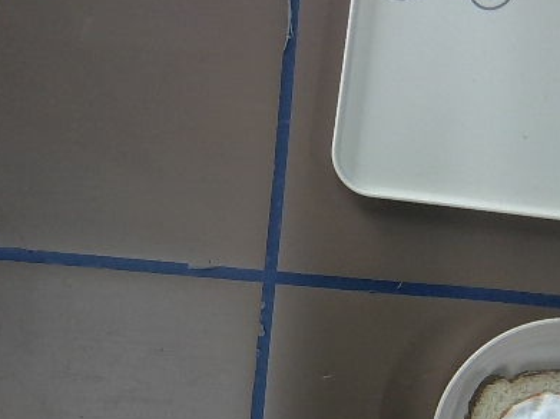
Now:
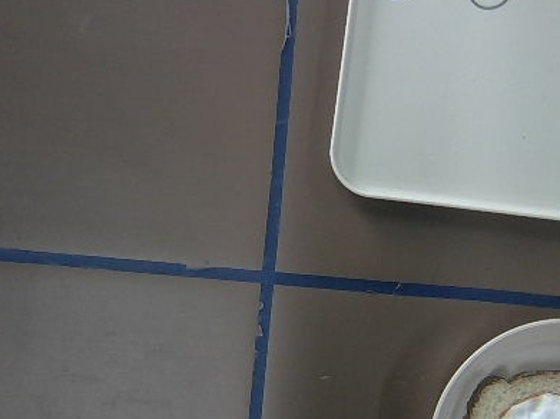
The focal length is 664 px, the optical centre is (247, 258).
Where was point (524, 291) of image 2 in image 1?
[526, 290]
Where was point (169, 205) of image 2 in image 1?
[171, 204]
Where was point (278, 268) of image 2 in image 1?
[280, 267]
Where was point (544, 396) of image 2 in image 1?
[546, 396]
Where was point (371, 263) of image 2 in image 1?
[373, 263]
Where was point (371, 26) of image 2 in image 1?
[373, 26]
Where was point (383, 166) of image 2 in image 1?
[384, 166]
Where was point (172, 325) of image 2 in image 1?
[174, 324]
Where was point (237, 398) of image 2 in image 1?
[238, 397]
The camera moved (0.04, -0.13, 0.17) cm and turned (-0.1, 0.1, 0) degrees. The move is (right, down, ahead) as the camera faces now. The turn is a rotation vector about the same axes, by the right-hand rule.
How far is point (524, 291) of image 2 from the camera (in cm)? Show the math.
In image 1: (526, 290)
Lens distortion: small
Corrected for the turn = (526, 290) rotated by (0.1, -0.1, 0) degrees = (525, 289)
Disparity in y = 289 - 291 = -2 px, too small to triangulate
Estimated depth ≈ 51.0 cm
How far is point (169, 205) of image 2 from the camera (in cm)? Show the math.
In image 1: (171, 204)
Lens distortion: small
Corrected for the turn = (171, 204) rotated by (0.1, -0.1, 0) degrees = (170, 203)
Disparity in y = 203 - 205 = -2 px, too small to triangulate
Estimated depth ≈ 51.7 cm
